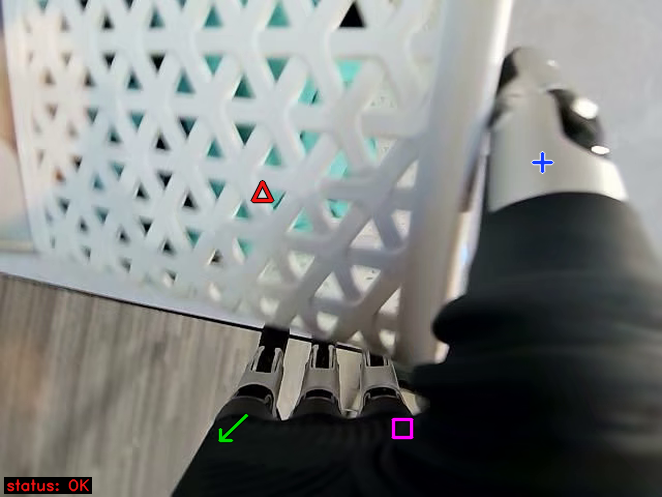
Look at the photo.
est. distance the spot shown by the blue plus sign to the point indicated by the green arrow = 100 millimeters.
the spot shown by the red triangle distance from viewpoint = 117 millimeters.
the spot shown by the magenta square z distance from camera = 64 millimeters.
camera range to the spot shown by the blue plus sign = 68 millimeters.
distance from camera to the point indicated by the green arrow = 83 millimeters.
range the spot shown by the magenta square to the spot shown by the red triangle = 86 millimeters.
